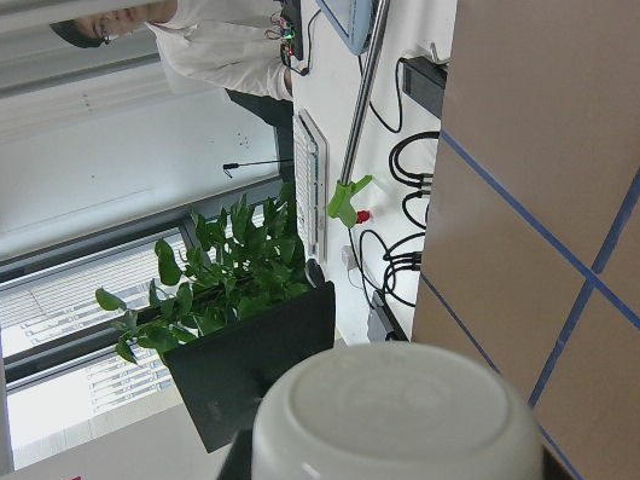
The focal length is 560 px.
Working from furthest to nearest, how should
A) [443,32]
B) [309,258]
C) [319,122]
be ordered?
1. [309,258]
2. [319,122]
3. [443,32]

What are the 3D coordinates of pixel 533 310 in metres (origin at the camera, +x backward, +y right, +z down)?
(-0.566, 0.218, 0.072)

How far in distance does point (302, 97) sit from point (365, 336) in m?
0.597

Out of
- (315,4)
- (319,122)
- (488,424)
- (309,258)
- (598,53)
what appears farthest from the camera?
(309,258)

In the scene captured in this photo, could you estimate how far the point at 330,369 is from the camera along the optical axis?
13.5 cm

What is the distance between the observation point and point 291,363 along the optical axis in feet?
3.697

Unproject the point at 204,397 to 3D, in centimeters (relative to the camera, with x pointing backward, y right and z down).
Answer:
(-106.8, -21.8, 29.8)

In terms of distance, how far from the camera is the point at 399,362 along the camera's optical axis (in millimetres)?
137

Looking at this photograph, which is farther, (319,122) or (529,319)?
(319,122)

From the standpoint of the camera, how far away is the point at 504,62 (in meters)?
0.488

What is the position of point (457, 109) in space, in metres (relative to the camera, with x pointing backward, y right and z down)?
(-0.578, 0.142, -0.135)

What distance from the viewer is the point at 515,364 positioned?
63.4cm

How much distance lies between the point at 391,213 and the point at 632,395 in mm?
590

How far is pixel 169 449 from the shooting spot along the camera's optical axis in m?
2.510

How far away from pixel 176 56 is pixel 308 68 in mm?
550

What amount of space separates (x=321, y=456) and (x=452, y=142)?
0.538m

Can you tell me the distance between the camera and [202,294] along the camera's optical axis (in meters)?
3.023

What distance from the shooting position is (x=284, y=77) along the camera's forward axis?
1590 millimetres

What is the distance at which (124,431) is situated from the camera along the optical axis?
2.590 metres

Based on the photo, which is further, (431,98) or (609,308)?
(431,98)

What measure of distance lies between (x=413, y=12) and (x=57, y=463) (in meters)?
2.533

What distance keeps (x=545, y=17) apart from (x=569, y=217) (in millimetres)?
163

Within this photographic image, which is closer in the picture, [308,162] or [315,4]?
[315,4]
